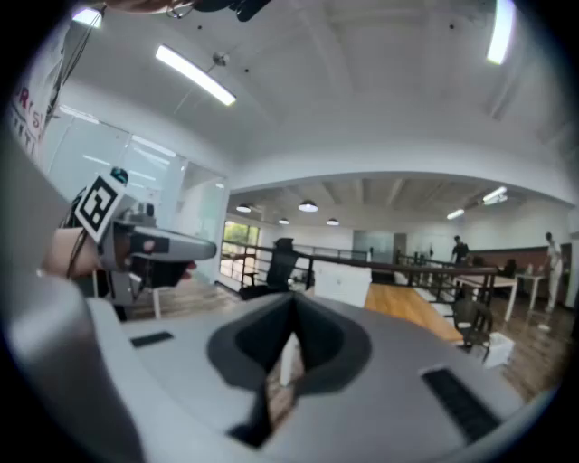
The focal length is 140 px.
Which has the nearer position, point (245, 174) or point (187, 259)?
point (187, 259)

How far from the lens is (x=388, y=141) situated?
1.499m

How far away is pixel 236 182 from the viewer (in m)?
2.941

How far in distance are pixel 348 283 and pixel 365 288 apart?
101 millimetres

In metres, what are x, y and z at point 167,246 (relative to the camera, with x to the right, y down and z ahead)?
(-0.145, 0.021, 0.124)

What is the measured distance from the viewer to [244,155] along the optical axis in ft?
10.020

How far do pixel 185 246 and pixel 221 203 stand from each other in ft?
9.974

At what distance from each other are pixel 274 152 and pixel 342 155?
139.5 centimetres

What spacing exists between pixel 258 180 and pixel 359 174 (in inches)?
72.48

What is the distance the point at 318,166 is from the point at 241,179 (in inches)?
71.80

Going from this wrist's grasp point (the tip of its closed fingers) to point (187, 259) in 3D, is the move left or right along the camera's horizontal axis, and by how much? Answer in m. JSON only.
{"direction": "left", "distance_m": 0.123}

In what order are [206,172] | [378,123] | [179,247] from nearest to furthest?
[179,247] → [378,123] → [206,172]

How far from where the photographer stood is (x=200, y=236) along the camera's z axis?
8.135 feet

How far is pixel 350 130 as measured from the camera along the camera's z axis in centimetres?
180.7

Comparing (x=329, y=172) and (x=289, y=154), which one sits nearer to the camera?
(x=329, y=172)

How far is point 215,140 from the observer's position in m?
2.469

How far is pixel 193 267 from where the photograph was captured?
17.8 centimetres

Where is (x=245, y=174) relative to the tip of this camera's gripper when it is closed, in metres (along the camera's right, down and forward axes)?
(-1.052, -1.271, 2.732)

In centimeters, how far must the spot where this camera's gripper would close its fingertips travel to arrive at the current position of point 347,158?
211.7

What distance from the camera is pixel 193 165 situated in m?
2.160

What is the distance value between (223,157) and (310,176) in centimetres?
213.3

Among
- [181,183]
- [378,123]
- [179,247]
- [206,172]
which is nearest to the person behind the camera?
[179,247]

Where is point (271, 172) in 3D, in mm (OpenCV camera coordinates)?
(-395, -1056, 2433)

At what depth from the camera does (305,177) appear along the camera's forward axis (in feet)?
6.711

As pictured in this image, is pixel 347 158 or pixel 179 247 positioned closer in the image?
pixel 179 247

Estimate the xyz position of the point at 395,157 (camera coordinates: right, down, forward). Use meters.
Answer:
(1.359, -0.934, 1.425)
